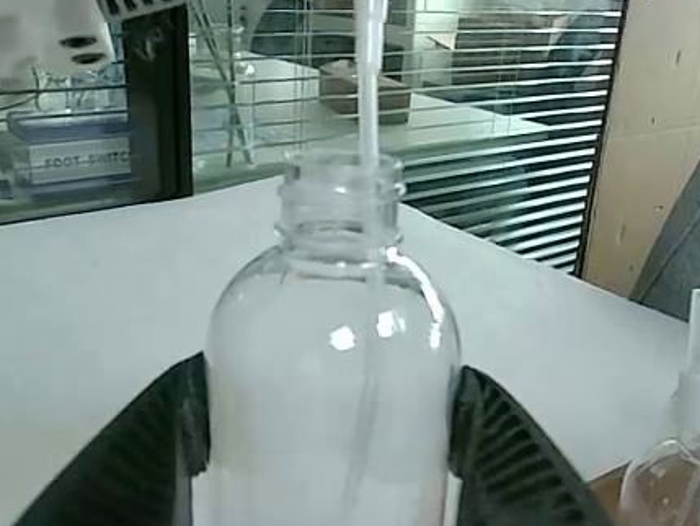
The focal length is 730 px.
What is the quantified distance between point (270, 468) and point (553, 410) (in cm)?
32.3

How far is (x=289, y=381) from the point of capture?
0.117 m

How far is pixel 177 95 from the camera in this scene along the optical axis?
2.462 ft

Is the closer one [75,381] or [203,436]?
[203,436]

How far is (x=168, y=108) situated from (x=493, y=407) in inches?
27.19

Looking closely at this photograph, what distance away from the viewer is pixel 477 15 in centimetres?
111.3

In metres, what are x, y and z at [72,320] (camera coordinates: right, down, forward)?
(-0.174, 0.036, 0.462)

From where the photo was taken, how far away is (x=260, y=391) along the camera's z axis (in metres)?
0.119

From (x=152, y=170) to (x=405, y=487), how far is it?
2.284 ft

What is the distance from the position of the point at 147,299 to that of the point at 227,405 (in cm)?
38.8

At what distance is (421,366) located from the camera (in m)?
0.120

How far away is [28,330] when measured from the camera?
44.8cm

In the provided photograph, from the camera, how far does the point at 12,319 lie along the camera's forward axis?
1.508ft

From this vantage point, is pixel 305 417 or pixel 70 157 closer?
pixel 305 417

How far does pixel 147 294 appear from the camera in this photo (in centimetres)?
49.9

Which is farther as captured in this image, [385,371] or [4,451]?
[4,451]

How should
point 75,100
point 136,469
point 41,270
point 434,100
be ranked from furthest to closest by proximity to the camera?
point 434,100
point 75,100
point 41,270
point 136,469

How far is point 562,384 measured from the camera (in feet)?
1.447

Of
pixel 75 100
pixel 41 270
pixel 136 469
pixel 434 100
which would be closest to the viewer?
pixel 136 469

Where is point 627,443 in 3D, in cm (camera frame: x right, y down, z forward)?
(14.8, 9.7, 39.3)

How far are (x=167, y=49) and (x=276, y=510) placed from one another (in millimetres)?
679

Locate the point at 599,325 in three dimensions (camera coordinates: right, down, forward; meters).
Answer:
(0.175, 0.044, 0.516)

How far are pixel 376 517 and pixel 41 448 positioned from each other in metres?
0.277
